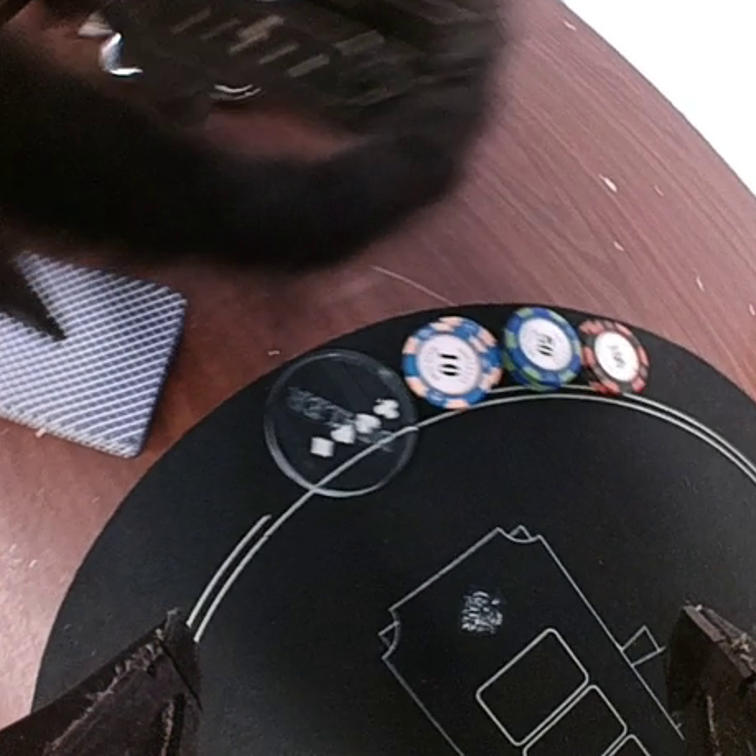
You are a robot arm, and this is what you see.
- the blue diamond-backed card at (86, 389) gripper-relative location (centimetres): left 13.2, up 0.2, forward 10.0
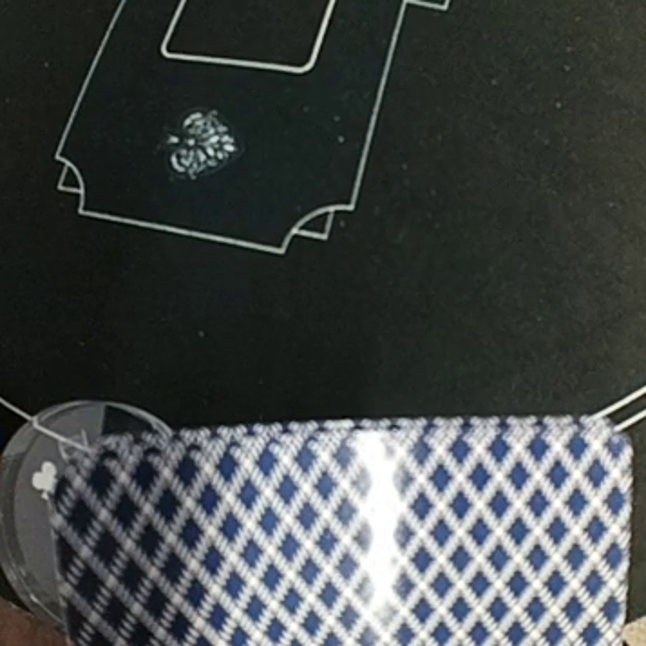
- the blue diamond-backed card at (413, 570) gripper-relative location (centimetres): right 0.2, up 4.0, back 2.3
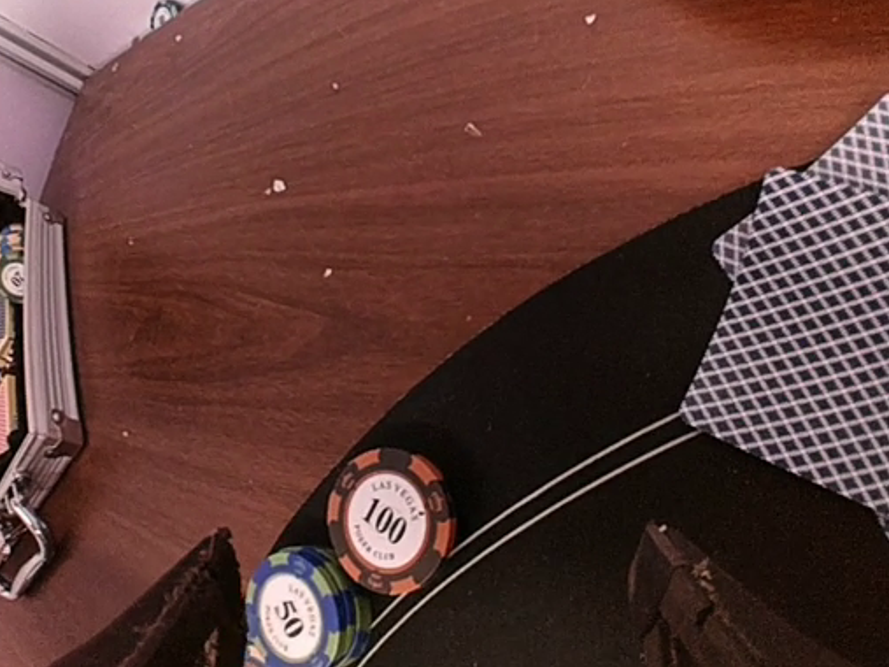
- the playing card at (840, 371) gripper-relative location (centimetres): right 8.5, up 2.2, forward 2.3
